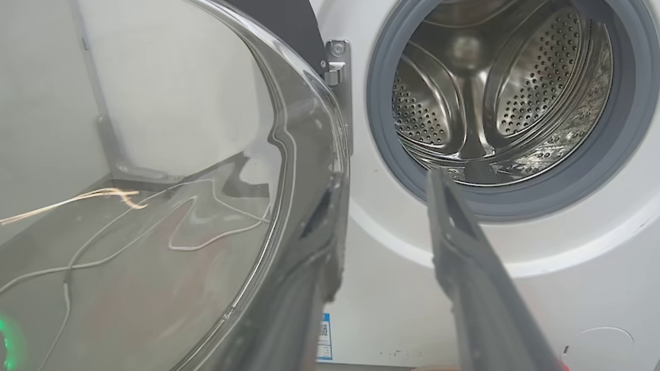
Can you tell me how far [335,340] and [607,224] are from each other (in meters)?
0.444

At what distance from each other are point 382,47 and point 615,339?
563 mm

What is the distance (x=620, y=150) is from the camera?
0.422 m

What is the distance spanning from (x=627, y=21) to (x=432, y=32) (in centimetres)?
41.8

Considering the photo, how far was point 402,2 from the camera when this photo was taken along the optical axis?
15.84 inches

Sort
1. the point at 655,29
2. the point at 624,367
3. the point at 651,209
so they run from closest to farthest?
the point at 655,29 < the point at 651,209 < the point at 624,367

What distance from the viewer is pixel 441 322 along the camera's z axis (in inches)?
22.80

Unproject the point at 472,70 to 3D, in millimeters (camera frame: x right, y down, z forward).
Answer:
(292, -239, 752)

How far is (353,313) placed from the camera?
0.603 m

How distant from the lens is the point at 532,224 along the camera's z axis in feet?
1.610

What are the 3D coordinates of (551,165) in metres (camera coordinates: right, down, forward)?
(0.309, -0.027, 0.498)

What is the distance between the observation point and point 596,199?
45.8cm

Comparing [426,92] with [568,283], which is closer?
[568,283]

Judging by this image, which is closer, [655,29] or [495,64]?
[655,29]

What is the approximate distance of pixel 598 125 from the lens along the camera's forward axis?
44.7 cm

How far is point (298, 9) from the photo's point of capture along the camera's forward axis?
1.107 ft

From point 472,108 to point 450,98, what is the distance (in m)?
0.052

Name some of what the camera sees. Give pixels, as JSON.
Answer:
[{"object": "door", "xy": [90, 162]}]
